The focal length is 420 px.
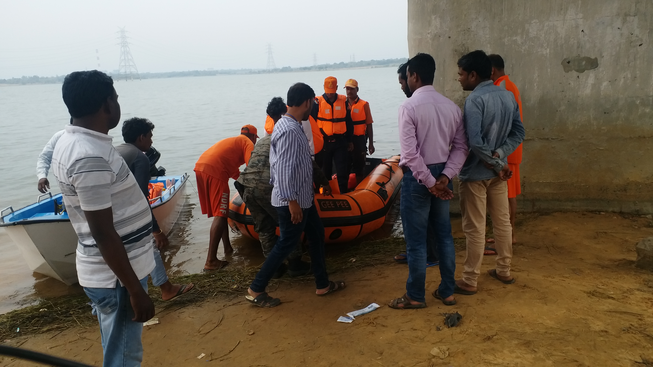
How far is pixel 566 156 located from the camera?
15.4 feet

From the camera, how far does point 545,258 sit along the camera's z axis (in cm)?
371

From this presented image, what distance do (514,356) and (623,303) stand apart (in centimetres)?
102

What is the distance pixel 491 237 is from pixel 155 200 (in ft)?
14.2

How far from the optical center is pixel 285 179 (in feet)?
9.45

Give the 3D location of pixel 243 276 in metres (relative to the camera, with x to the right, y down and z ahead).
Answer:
(-0.81, 0.90, 4.02)

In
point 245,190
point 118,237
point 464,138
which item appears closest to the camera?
point 118,237

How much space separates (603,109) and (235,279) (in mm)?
4245

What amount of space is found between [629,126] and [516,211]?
145cm

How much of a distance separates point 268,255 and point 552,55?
3.68 m

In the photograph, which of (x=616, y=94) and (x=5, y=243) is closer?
(x=616, y=94)

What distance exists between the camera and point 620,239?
4.05 m

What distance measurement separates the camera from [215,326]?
3113mm

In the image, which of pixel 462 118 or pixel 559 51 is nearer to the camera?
pixel 462 118

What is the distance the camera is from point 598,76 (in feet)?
14.4

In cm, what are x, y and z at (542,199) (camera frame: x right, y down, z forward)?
(255, 19, 491)

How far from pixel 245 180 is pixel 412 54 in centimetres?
276

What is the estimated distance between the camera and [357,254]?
4.52 m

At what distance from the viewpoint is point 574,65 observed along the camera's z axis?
4.44m

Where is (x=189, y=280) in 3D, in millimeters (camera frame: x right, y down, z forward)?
(-1352, 957, 4102)

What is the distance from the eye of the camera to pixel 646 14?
13.6ft

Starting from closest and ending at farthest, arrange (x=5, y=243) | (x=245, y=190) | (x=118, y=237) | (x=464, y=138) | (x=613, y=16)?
(x=118, y=237)
(x=464, y=138)
(x=245, y=190)
(x=613, y=16)
(x=5, y=243)

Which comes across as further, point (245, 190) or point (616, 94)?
point (616, 94)
